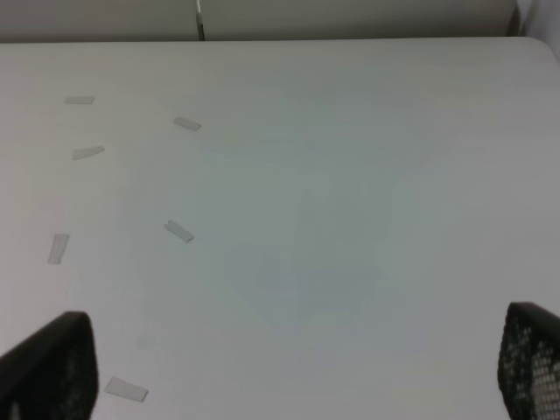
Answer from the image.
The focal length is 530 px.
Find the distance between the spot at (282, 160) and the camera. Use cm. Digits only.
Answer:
53.3
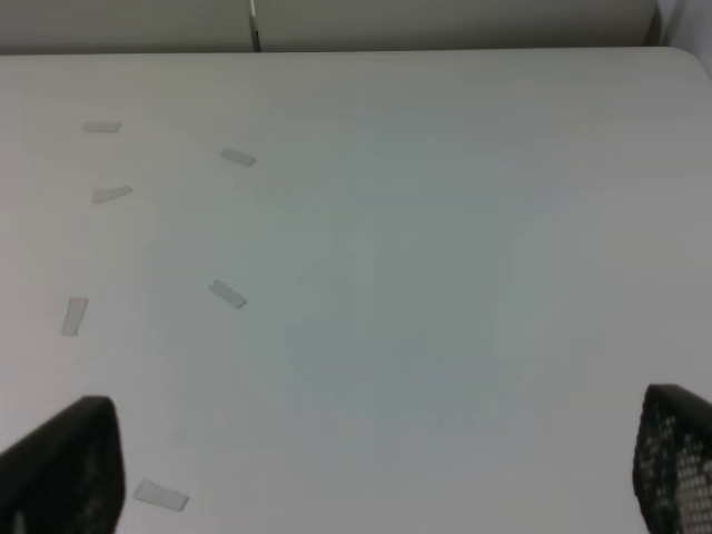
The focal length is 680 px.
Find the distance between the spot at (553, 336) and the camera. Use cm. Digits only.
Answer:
45.3
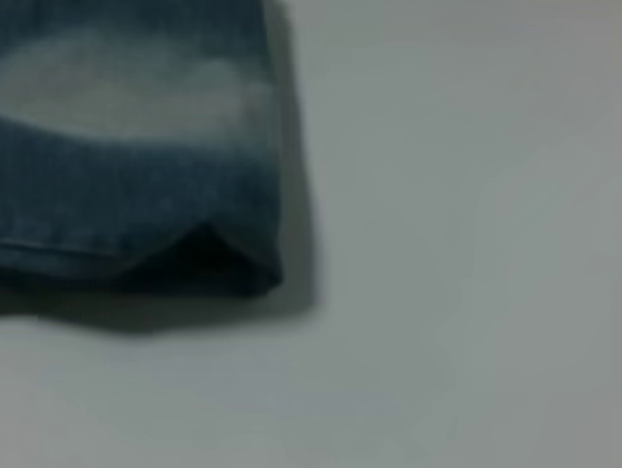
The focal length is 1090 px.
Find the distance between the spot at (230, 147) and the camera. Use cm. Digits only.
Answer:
47.9
